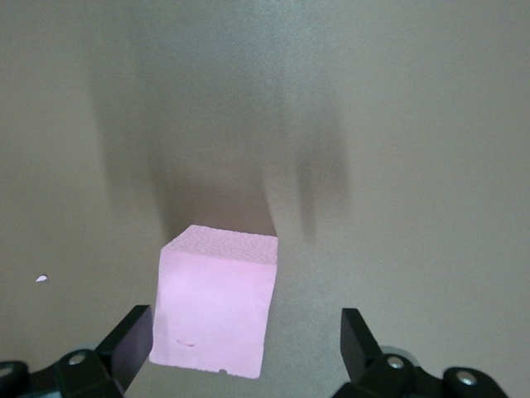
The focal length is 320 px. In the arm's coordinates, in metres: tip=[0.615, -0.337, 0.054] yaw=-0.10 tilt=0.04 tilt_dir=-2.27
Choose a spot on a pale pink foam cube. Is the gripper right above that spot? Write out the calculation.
Pale pink foam cube: pixel (217, 311)
Where the gripper would land: (247, 324)
Gap right in the picture ≈ -0.015 m
Gap up in the picture ≈ 0.008 m
Picture right, in the arm's axes = (cos(yaw), sin(yaw)) = (cos(-0.10), sin(-0.10)) = (0.995, -0.100)
Picture up, in the arm's axes = (-sin(yaw), cos(yaw)) = (0.100, 0.995)
Move = gap right × picture right + gap up × picture up = -0.015 × (0.995, -0.100) + 0.008 × (0.100, 0.995) = (-0.014, 0.009) m
Target = tip + move = (0.615, -0.337) + (-0.014, 0.009) = (0.601, -0.328) m
Length of the move = √((-0.014)² + 0.009²) = 0.017 m
Lined up (within 0.02 m)? 0.017 < 0.02, so yes
